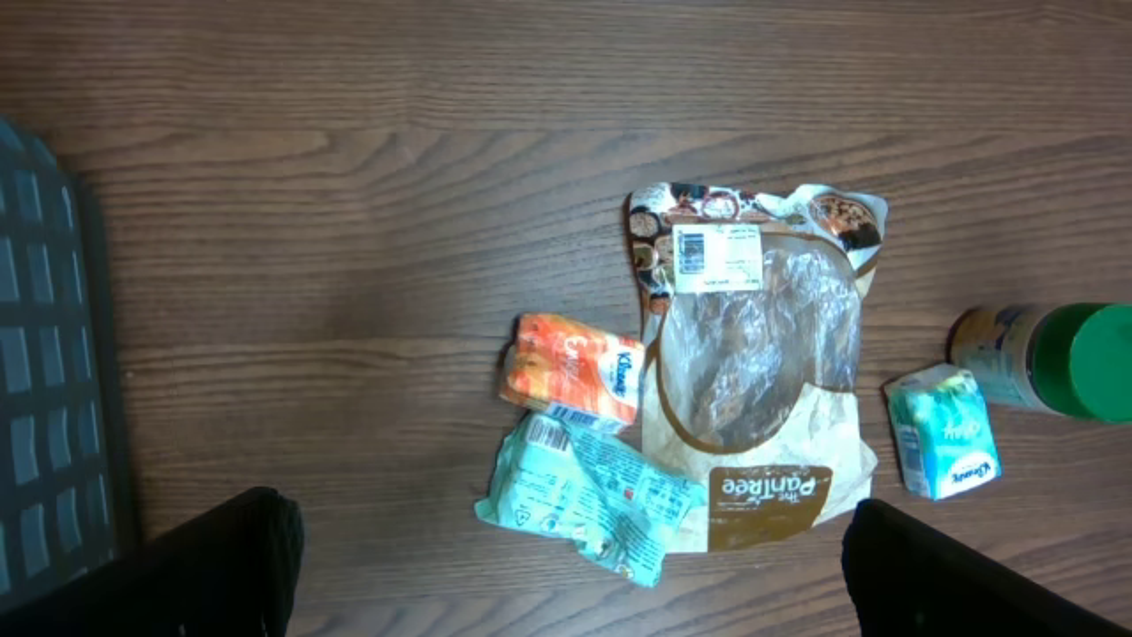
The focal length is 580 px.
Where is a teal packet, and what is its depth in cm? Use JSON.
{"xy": [579, 492], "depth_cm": 33.6}
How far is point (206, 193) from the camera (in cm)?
32.6
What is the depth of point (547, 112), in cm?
35.2
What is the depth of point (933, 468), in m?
0.360
